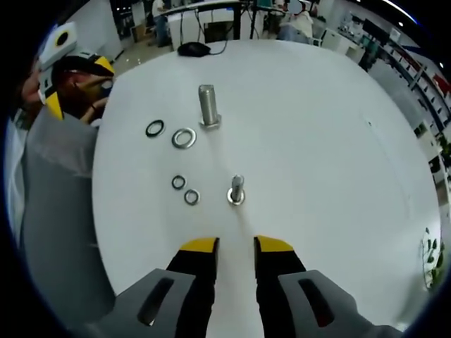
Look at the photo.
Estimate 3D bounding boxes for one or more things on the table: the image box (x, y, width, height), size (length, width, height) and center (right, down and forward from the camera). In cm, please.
silver metal bolt: [199, 84, 22, 45], [2.7, 1.8, 6.7], [-2.2, -7.4, 18.0] cm

